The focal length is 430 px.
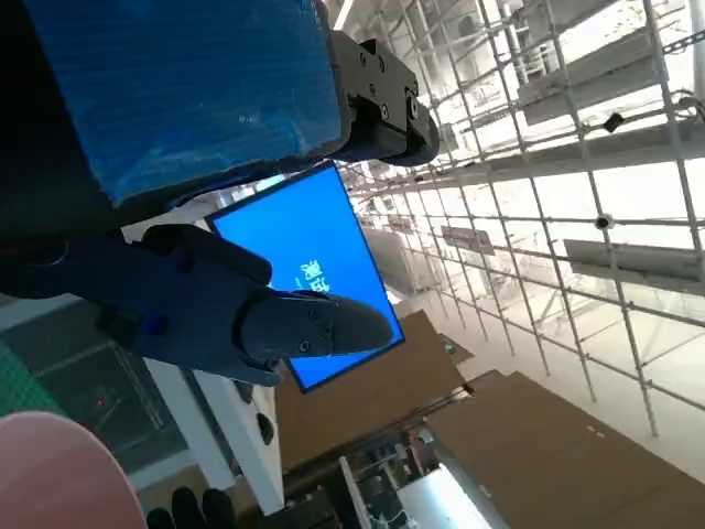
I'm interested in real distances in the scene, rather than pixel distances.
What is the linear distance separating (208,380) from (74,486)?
2.312ft

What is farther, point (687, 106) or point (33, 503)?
point (687, 106)

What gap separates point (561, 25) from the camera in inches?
113.06

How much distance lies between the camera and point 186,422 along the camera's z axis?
0.995m

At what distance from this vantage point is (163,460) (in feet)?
3.630

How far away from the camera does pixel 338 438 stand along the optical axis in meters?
2.858

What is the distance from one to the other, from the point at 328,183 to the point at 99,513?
94.1cm

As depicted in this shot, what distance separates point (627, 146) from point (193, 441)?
2979 mm

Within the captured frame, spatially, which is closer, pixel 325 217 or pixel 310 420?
pixel 325 217

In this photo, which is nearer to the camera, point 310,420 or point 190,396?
point 190,396

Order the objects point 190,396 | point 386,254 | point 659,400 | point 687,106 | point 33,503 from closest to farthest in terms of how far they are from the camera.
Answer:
1. point 33,503
2. point 190,396
3. point 687,106
4. point 659,400
5. point 386,254

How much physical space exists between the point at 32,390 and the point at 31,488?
16.1 centimetres

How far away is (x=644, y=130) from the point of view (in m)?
2.581

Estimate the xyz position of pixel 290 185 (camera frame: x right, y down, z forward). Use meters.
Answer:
(-0.158, -0.212, 1.121)

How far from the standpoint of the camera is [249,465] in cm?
102.9

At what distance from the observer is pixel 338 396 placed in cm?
293.4

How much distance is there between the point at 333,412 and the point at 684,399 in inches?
99.46

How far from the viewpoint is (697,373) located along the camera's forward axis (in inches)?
117.86

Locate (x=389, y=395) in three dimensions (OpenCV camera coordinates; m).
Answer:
(0.266, 0.885, 2.995)

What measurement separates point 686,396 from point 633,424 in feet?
1.439

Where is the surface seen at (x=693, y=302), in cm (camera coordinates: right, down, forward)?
(232.1, 23.9, 289.9)

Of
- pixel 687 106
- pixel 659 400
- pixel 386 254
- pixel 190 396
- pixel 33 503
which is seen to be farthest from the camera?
pixel 386 254

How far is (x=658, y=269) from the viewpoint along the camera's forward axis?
118.76 inches
